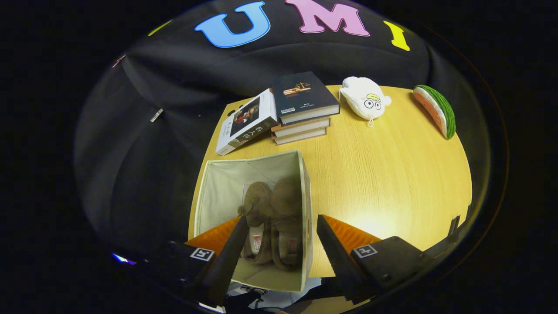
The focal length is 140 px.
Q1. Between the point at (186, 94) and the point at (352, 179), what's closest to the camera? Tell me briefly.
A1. Looks like the point at (352, 179).

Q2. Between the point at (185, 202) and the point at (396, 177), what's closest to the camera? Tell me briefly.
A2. Looks like the point at (396, 177).

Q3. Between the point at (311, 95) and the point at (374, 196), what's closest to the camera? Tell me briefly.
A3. Looks like the point at (374, 196).

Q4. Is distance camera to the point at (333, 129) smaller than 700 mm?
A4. Yes

